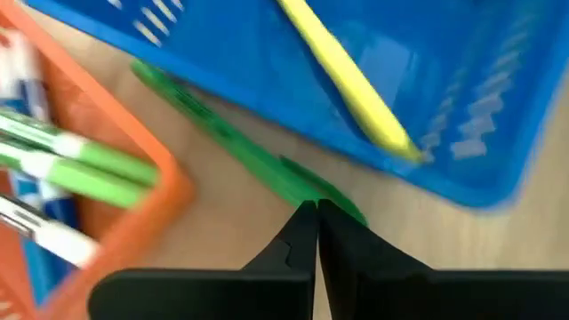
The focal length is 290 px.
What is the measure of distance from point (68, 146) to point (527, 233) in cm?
20.2

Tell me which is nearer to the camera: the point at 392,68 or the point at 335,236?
the point at 335,236

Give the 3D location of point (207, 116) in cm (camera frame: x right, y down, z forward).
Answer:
(-3.5, -2.0, 12.8)

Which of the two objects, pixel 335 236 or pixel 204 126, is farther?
pixel 204 126

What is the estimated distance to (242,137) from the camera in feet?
0.419

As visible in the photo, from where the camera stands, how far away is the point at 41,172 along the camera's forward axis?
12.0 cm

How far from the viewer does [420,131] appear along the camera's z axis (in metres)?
0.126

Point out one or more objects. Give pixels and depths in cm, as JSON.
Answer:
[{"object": "orange basket", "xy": [133, 164], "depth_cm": 12.3}, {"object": "blue basket", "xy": [427, 98], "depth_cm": 12.8}, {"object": "yellow marker", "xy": [346, 84], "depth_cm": 11.9}]

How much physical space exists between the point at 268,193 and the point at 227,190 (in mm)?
19

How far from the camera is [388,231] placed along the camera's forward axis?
0.408 feet

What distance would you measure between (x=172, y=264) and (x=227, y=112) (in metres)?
0.073

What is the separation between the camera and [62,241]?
11.3cm

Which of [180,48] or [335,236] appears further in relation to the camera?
[180,48]

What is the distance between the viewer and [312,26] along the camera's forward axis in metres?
0.126

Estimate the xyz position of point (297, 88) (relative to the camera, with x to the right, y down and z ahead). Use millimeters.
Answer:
(6, -34, 135)

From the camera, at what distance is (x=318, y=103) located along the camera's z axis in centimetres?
13.2

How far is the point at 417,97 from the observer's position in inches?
5.05

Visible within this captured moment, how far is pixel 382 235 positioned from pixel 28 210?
0.148 metres
